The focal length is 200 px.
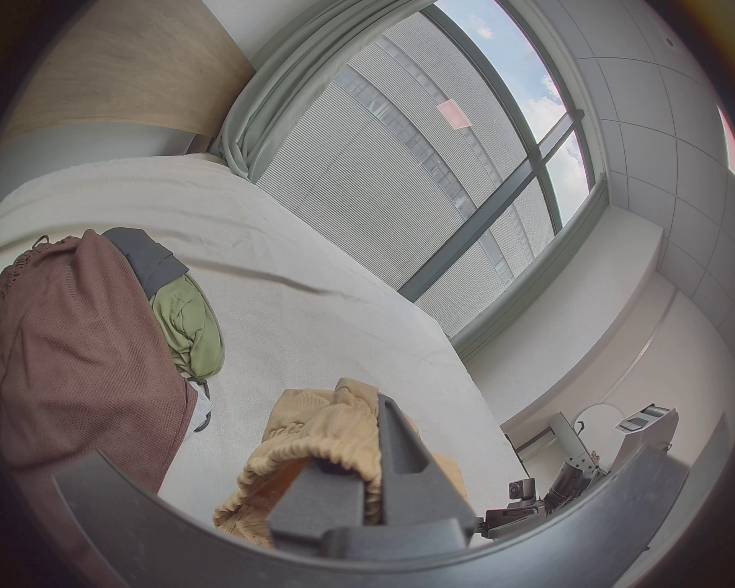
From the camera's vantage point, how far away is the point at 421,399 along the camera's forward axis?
21.02 inches

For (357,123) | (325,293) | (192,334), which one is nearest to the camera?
(192,334)

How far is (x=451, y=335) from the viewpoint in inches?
71.00

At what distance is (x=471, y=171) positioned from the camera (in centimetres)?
115.8

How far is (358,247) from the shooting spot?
4.315 ft

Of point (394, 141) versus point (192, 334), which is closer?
point (192, 334)

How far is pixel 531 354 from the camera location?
1.47 meters

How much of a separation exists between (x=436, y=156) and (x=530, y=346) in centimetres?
182.7

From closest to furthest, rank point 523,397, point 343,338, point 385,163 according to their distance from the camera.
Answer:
1. point 343,338
2. point 385,163
3. point 523,397

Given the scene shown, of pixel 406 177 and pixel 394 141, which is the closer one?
pixel 394 141

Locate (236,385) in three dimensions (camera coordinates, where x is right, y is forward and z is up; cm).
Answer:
(-17.5, 22.5, -12.3)

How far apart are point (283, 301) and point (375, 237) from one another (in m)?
1.00

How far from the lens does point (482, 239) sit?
134.8 centimetres

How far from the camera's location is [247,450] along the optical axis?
0.565 ft

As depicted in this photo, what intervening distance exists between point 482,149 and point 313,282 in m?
1.47

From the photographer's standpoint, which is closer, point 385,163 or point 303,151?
point 303,151

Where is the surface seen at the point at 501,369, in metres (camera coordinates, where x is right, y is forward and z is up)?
(1.324, 1.629, -0.738)

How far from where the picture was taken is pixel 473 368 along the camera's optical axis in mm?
1853

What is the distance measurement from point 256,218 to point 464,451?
40.22 inches

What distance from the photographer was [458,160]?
1.10 meters

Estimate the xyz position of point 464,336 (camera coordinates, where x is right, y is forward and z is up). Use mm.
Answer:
(941, 1741, -401)

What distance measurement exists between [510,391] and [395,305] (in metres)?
1.49

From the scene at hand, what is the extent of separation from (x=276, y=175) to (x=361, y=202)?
0.52 m
